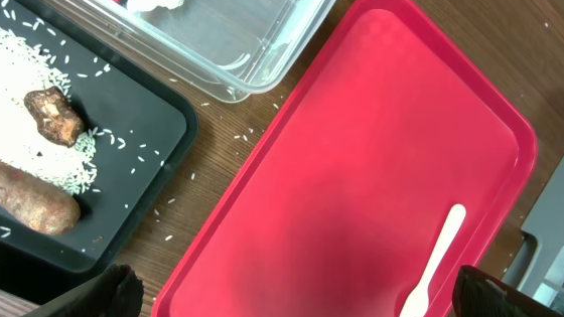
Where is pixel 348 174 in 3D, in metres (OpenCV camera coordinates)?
(0.070, 0.017, 0.337)

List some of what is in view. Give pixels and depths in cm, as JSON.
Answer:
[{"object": "tub", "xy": [247, 35], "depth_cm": 29.9}, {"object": "sausage", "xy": [25, 202], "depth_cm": 24.1}, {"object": "black tray", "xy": [126, 186], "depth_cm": 28.6}]

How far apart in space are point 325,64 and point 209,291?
0.808ft

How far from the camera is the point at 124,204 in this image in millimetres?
287

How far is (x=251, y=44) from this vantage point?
30.0cm

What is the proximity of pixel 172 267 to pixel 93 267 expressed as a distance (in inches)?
2.55

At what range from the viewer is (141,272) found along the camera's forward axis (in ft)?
0.976

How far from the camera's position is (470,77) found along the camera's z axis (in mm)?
357

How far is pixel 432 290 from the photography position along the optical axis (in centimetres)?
37.6

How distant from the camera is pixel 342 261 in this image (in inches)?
13.55

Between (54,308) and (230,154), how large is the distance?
242 millimetres

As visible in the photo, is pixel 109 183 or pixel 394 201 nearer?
pixel 109 183

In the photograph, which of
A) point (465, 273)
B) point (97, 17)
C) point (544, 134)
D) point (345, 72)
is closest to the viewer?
point (465, 273)

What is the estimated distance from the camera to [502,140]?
1.260 ft

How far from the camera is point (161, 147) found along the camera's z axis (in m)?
0.290

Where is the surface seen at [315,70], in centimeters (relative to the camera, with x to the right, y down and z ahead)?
(3.3, -8.4, 31.7)

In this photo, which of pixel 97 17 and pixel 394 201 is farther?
pixel 394 201

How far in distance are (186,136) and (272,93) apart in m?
0.088
